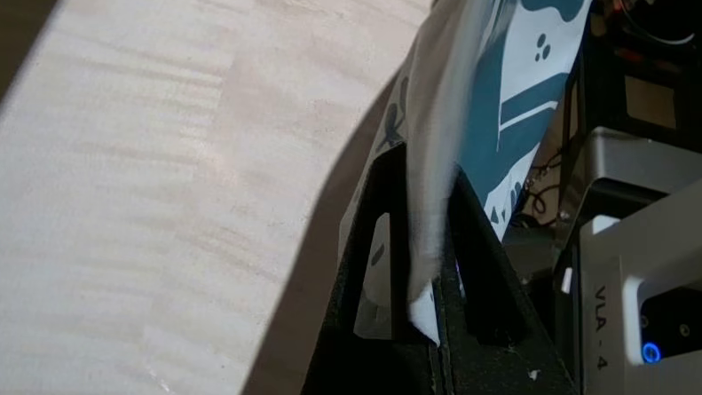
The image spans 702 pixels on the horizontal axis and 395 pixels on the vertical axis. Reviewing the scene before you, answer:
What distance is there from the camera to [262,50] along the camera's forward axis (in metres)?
0.27

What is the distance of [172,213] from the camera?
0.23 meters

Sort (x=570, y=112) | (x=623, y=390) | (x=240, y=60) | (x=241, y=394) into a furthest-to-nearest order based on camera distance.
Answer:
(x=570, y=112) > (x=623, y=390) > (x=240, y=60) > (x=241, y=394)

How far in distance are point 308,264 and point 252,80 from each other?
8.9 cm

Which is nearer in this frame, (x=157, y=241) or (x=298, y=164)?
(x=157, y=241)

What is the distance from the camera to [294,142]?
257 mm

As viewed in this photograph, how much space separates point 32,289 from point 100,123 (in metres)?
0.07

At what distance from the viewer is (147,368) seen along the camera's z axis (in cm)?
20.6

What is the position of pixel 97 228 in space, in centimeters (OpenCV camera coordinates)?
(-9.5, 1.2, 21.9)

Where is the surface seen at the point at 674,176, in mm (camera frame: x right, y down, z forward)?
(285, -19, 498)

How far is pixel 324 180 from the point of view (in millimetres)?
254

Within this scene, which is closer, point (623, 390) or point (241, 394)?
point (241, 394)

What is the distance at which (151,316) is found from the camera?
0.699ft

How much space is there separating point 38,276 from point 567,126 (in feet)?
1.56

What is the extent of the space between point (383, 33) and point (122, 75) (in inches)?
5.10

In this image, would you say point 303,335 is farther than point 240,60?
No

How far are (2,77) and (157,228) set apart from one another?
3.47 inches

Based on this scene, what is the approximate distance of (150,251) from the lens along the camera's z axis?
22.2cm

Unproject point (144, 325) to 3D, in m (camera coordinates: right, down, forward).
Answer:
(-0.075, 0.046, 0.211)

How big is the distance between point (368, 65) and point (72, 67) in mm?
133

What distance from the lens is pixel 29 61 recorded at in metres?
0.24

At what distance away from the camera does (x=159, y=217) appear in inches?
8.97

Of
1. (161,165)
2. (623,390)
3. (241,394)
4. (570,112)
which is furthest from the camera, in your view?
(570,112)
